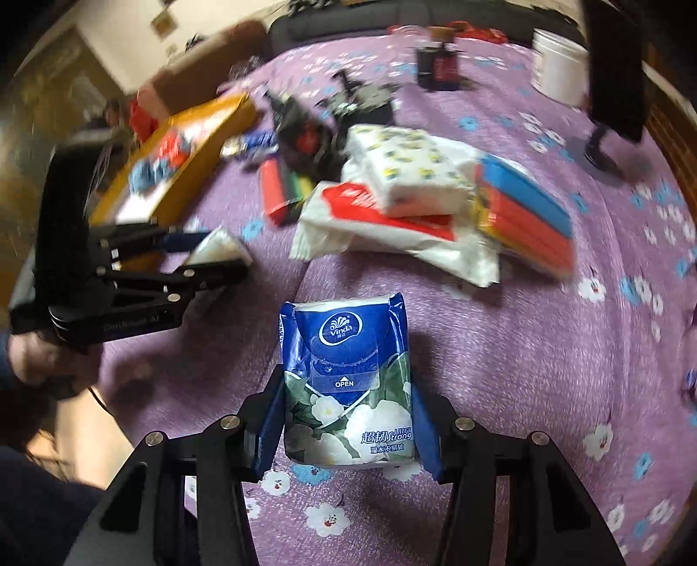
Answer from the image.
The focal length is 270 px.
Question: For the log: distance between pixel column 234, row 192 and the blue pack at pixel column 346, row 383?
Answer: 0.241 metres

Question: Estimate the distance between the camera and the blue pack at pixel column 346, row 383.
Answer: 0.103 metres

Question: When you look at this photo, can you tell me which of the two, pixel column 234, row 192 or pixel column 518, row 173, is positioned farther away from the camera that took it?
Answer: Pixel column 234, row 192

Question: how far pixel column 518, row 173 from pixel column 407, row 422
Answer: 0.142 metres

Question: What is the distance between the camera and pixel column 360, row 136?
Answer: 0.143 metres

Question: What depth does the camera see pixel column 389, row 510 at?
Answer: 0.112 metres

